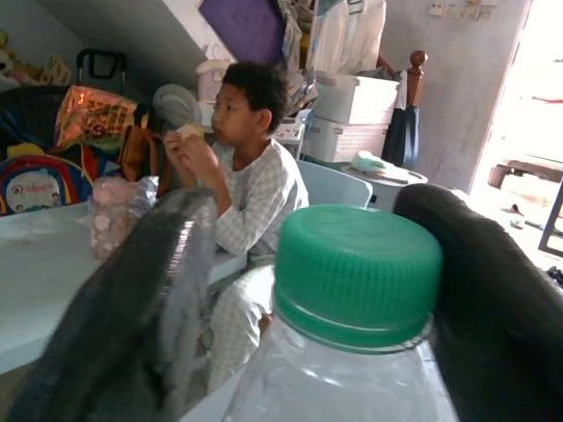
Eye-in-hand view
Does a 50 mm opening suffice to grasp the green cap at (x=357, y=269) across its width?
yes
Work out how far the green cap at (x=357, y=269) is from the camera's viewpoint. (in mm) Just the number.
69
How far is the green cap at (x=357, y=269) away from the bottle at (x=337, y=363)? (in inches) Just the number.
0.8
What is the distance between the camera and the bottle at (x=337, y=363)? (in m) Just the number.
0.078
